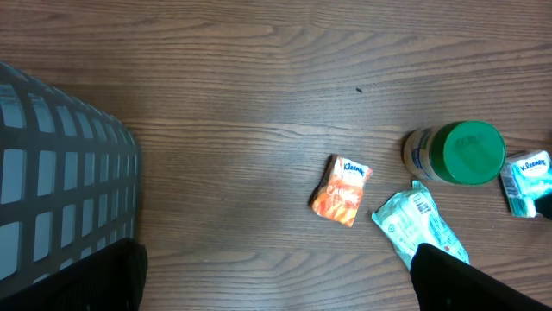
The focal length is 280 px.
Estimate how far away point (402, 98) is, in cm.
35.9
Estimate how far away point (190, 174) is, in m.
0.35
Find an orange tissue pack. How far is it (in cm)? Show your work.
Position in the image: (338, 197)
Opposite edges: (330, 218), (351, 161)
Size in the image = √((351 − 330)² + (218 − 161)²) = 61 px
Actual size ≈ 7.2 cm
Depth = focal length × actual size / size in the image = 280 × 7.2 / 61 = 33.0 cm
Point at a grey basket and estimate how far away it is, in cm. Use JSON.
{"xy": [72, 156], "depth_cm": 19.3}
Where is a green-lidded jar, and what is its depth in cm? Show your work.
Position in the image: (454, 151)
Opposite edges: (454, 123), (454, 183)
Size in the image = 183 − 123 = 60 px
Actual size ≈ 6.1 cm
Depth = focal length × actual size / size in the image = 280 × 6.1 / 60 = 28.5 cm
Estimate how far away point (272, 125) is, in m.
0.35
